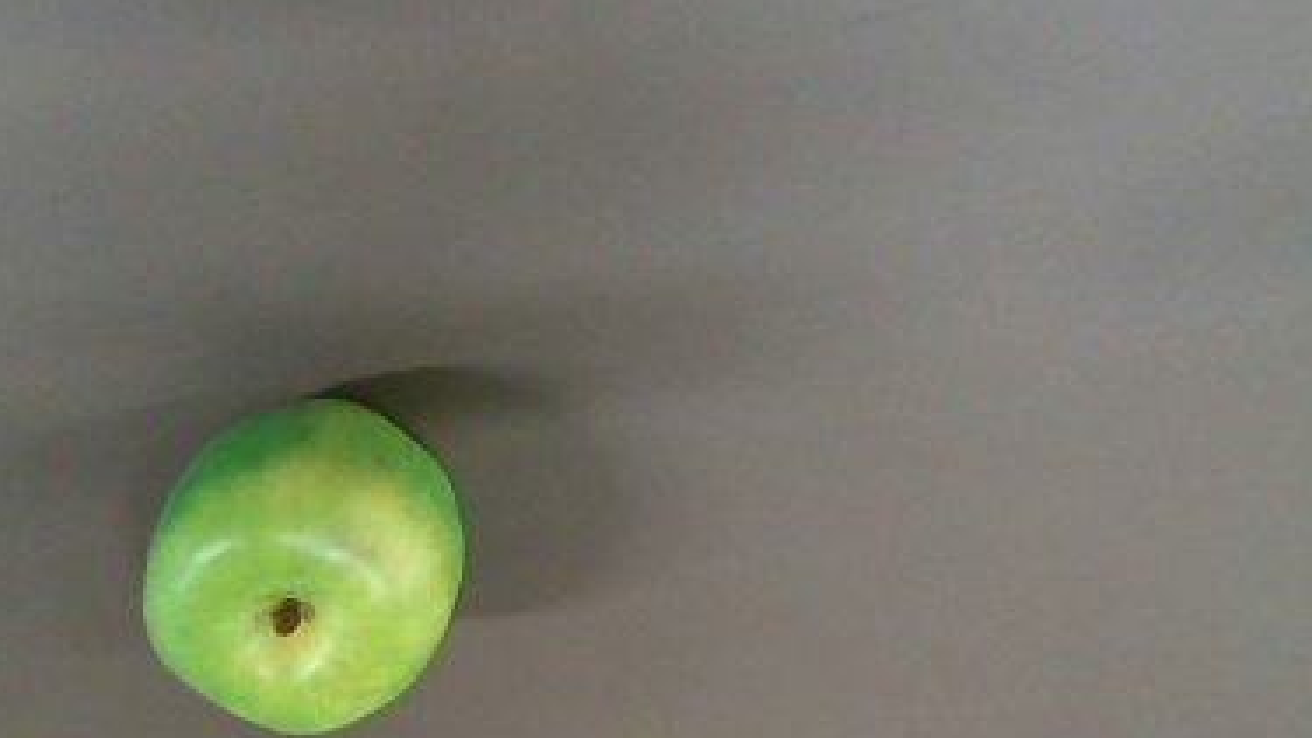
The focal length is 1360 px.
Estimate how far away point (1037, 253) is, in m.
0.348
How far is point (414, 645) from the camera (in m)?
0.331
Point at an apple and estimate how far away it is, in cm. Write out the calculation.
Pixel: (302, 578)
Edges: (234, 712), (381, 418)
Span in pixels = sqrt((381 - 234)^2 + (712 - 418)^2) = 329 px
True span ≈ 8.1 cm
Depth = focal length * true span / span in pixels = 1360 * 8.1 / 329 = 33.5 cm
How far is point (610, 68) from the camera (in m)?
0.336
